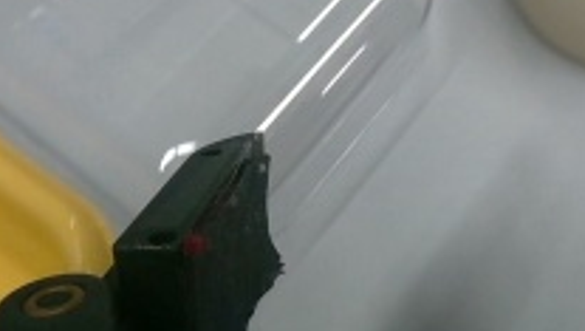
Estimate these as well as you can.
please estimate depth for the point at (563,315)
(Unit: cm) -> 13.6 centimetres
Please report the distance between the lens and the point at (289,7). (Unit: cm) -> 17.5 centimetres
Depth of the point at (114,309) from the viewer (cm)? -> 7.1 centimetres
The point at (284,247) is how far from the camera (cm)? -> 15.1 centimetres
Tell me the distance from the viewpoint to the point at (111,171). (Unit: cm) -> 16.4 centimetres
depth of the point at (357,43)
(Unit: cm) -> 16.8 centimetres
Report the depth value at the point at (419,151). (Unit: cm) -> 15.5 centimetres
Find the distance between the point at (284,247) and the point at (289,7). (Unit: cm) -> 6.9 centimetres
